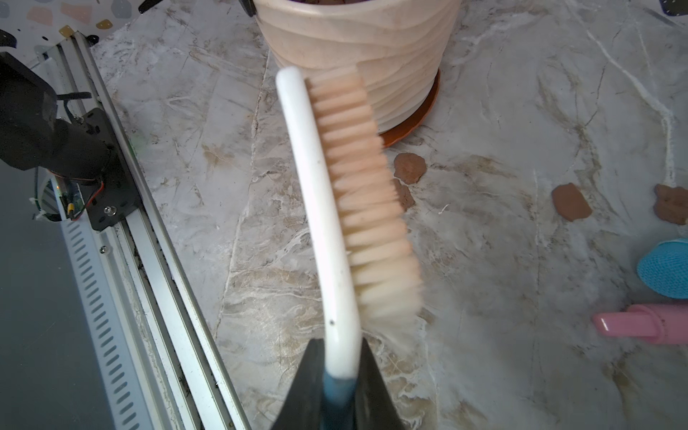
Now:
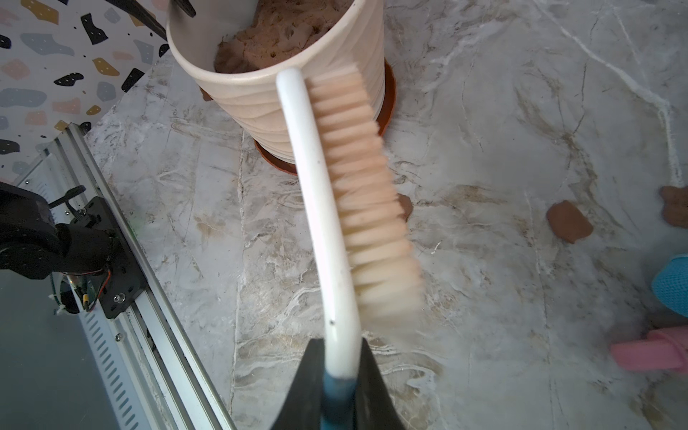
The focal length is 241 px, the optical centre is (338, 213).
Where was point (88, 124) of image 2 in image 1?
[96, 37]
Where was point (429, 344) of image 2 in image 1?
[425, 295]
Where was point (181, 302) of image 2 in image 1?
[176, 225]
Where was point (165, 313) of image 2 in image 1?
[157, 234]
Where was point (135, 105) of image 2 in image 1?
[152, 26]
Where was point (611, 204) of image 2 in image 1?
[610, 193]
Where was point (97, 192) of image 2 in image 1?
[98, 105]
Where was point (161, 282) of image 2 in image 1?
[157, 203]
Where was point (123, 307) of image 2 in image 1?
[112, 221]
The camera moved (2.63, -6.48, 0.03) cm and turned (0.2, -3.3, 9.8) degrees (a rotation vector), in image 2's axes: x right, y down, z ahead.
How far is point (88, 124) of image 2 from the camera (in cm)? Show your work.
Same point in image 1: (96, 37)
Lens distortion: small, but non-square pixels can throw off triangulation
Depth by eye ≈ 52.3 cm
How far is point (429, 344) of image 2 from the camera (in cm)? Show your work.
Same point in image 1: (425, 295)
Lens distortion: small, but non-square pixels can throw off triangulation
Depth by eye ≈ 26.1 cm
